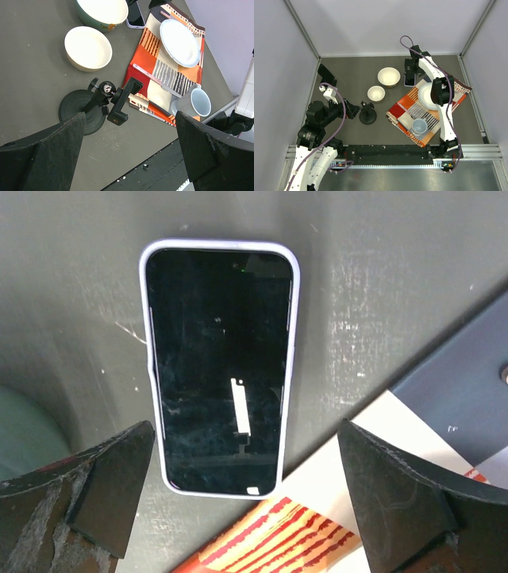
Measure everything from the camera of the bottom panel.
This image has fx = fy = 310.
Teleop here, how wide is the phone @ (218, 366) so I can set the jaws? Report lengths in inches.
3.0 in
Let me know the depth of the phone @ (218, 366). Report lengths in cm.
16.4 cm
